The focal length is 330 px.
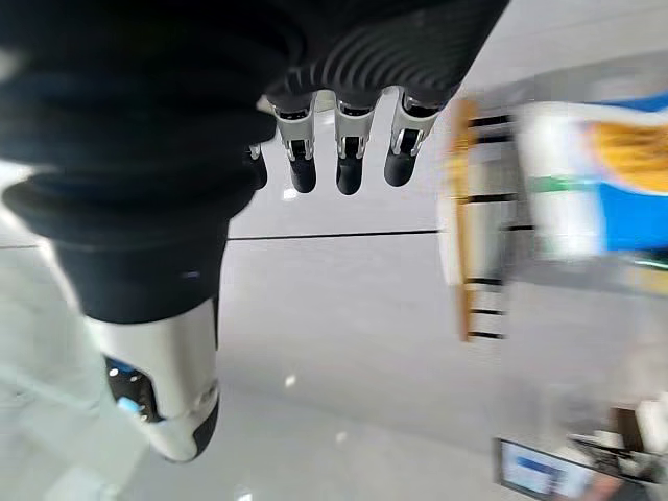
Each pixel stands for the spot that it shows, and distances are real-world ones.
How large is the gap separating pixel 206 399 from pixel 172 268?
0.297 feet

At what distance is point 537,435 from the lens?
35.22 inches

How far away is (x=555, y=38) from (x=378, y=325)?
595 millimetres

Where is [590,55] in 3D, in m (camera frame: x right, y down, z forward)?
(0.254, -0.195, 0.305)

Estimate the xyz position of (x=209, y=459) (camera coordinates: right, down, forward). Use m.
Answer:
(-0.508, 0.911, 1.537)

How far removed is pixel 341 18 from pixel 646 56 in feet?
1.28

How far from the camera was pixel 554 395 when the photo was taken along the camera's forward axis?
2.378 ft

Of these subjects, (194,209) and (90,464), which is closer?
(194,209)

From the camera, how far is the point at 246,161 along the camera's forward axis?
0.07 metres

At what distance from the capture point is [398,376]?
951mm

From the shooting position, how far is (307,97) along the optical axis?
14.3 cm

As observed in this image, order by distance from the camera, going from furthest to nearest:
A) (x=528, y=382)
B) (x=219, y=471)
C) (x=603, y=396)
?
(x=219, y=471)
(x=528, y=382)
(x=603, y=396)

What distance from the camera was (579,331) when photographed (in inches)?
22.21

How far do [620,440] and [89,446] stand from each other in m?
2.27

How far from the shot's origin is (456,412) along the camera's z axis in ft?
3.27

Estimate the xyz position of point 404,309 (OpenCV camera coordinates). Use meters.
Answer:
(0.181, 0.094, 0.690)

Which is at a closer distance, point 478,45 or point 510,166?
point 478,45

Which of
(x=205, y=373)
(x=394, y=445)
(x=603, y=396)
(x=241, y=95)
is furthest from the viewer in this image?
(x=394, y=445)

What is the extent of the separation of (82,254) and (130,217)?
0.108ft

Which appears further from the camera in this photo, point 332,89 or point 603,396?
point 603,396

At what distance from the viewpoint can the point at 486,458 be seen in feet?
3.94

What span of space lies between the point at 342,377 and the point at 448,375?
14.86 inches

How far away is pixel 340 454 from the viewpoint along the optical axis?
4.537 ft
